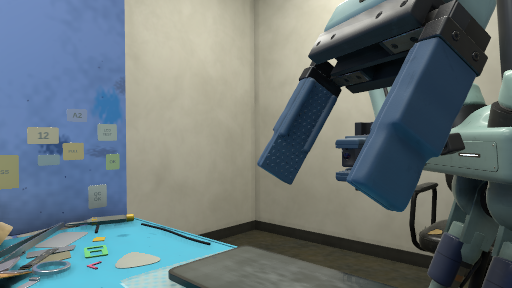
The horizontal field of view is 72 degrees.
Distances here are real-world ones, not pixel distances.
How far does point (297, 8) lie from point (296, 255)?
2.063 m

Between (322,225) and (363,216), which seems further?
(322,225)

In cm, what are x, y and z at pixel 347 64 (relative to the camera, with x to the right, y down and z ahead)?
(6.4, -5.5, 24.4)

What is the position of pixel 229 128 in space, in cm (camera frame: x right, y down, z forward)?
(-23.9, -14.0, 316.8)

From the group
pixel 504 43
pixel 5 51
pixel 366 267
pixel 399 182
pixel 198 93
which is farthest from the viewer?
pixel 198 93

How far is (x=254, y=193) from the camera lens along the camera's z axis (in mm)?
3418

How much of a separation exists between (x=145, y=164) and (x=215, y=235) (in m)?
0.922

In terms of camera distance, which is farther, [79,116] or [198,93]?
[198,93]

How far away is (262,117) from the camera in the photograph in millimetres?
3346

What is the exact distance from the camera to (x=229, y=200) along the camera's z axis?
317.1 cm

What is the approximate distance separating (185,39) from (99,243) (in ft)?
8.833

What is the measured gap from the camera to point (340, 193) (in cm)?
279.9

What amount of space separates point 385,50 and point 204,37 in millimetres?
2911

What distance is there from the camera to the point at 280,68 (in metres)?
3.191

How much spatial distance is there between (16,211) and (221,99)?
9.114 feet

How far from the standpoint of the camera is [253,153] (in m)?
3.405

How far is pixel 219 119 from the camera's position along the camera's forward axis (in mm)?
3078

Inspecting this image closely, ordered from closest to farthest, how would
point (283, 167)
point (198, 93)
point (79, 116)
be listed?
1. point (283, 167)
2. point (79, 116)
3. point (198, 93)

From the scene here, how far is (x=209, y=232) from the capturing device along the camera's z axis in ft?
9.788

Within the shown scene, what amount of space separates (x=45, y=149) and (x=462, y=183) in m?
0.859

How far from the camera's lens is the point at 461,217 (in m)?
0.908

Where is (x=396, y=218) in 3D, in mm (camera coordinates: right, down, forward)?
(1002, 532, 2503)
